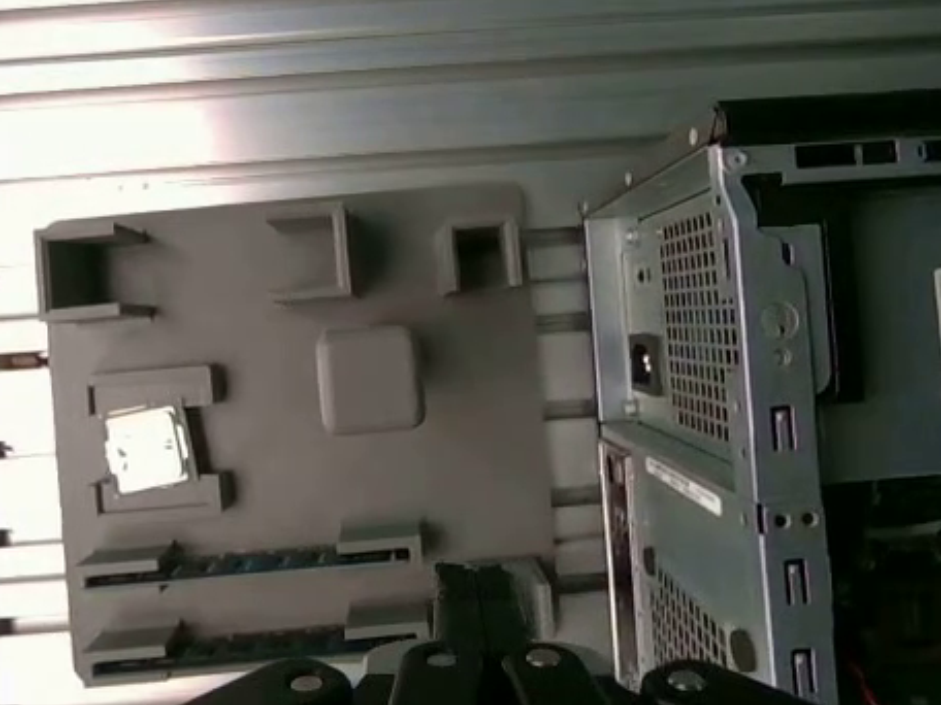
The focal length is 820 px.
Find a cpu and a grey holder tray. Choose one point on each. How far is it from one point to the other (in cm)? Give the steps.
Cpu: at (149, 446), depth ≈ 35.2 cm
Grey holder tray: at (469, 403), depth ≈ 36.8 cm
Offset in the image plane ≈ 14.0 cm
Depth offset = 36.8 - 35.2 = 1.6 cm
Straight-line distance = sqrt(offset in the image plane^2 + depth offset^2) = sqrt(14.0^2 + 1.6^2) = 14.1 cm
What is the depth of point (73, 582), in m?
0.362
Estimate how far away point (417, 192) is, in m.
0.372
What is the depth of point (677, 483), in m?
0.259
